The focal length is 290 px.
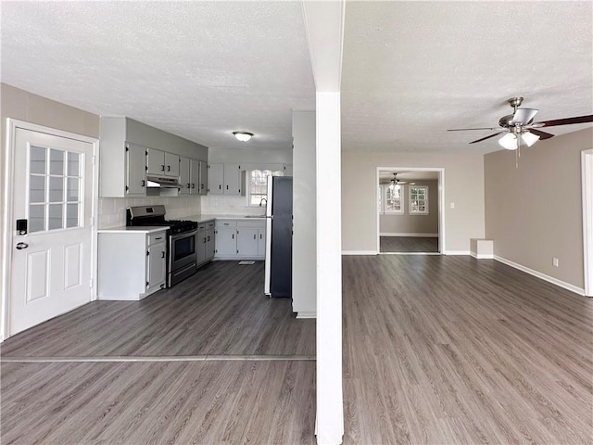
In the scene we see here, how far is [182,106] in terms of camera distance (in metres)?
3.35

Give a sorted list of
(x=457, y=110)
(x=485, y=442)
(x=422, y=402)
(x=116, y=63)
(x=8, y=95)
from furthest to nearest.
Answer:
(x=457, y=110)
(x=8, y=95)
(x=116, y=63)
(x=422, y=402)
(x=485, y=442)

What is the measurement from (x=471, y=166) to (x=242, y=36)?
6.70 m

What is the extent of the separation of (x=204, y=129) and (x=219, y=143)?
3.88 feet

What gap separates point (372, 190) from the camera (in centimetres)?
698

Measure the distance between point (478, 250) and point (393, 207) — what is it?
509 cm

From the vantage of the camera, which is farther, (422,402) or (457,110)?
(457,110)

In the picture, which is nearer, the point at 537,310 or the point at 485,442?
the point at 485,442

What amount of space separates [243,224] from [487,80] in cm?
481

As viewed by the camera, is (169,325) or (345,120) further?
(345,120)

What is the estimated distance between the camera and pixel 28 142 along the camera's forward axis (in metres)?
2.96

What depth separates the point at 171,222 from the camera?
16.0 feet

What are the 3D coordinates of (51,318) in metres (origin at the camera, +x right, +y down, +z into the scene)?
(-2.76, 1.08, 3.25)

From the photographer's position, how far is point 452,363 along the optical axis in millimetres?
2387

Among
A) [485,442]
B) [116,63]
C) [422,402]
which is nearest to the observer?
[485,442]

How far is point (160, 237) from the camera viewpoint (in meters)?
4.22

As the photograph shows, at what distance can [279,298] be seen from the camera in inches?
161

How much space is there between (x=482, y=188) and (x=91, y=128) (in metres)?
7.74

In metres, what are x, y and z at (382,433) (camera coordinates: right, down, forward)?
(0.50, 1.23, 1.68)

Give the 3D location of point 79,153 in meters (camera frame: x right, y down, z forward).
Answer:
(-2.72, -0.87, 3.61)

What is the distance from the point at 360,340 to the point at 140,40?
119 inches

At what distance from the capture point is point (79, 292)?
3.64 meters

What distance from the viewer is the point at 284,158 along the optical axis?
635cm
